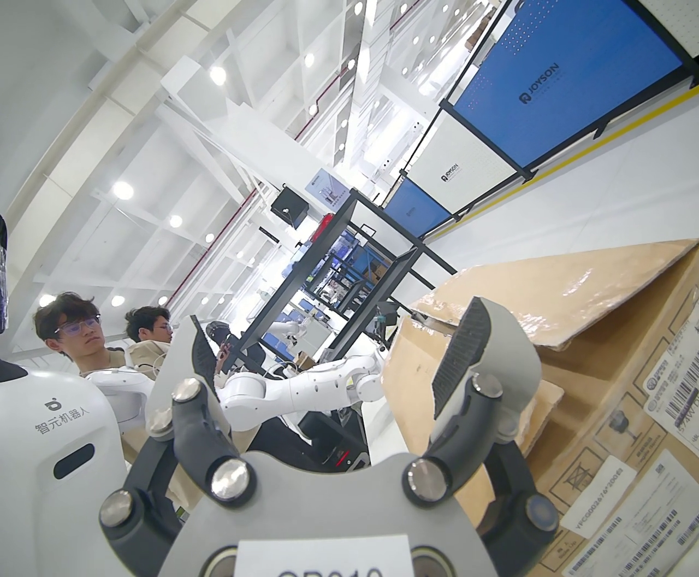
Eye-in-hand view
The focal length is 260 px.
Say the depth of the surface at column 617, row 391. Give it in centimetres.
15 centimeters
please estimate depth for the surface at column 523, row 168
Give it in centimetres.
246 centimeters
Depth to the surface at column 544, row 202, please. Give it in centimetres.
196 centimeters
